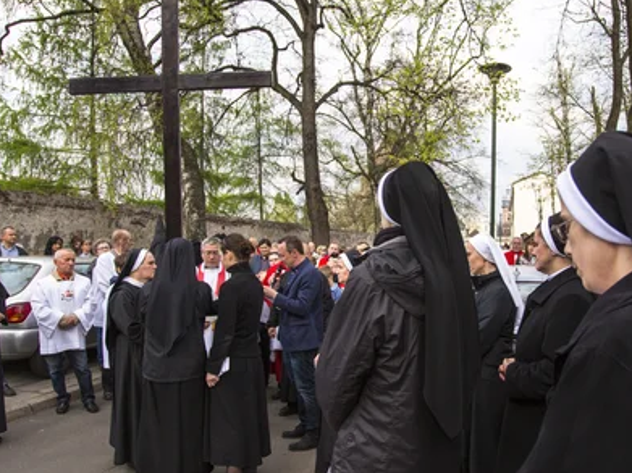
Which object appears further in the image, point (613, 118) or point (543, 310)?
point (613, 118)

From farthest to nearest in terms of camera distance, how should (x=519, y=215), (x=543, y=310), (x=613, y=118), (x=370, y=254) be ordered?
(x=519, y=215) → (x=613, y=118) → (x=543, y=310) → (x=370, y=254)

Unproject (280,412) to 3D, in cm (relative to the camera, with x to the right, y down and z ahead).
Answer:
(-41, 209, 726)

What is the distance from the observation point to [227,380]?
4.84 metres

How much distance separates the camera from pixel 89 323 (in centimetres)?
768

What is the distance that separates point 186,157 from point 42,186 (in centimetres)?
586

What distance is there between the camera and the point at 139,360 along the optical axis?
17.6 feet

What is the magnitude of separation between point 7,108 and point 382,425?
1910 cm

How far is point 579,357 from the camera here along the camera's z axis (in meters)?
1.21

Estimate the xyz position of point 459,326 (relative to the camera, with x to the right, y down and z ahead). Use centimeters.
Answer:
(65, 41, 269)

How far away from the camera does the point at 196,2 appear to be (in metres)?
13.9

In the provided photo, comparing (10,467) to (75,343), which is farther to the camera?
(75,343)

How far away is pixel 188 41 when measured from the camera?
1516cm

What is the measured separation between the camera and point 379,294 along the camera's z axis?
269 cm

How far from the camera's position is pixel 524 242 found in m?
15.4

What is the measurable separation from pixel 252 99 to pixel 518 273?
1641 centimetres

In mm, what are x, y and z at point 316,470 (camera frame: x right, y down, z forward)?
(5, 1948, 5047)

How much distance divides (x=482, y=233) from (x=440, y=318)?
7.74 feet

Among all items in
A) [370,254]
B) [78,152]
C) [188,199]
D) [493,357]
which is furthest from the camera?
[78,152]

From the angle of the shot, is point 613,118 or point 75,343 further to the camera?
point 613,118

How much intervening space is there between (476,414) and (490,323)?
29.0 inches

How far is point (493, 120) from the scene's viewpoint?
16.9 metres

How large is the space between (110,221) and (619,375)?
714 inches
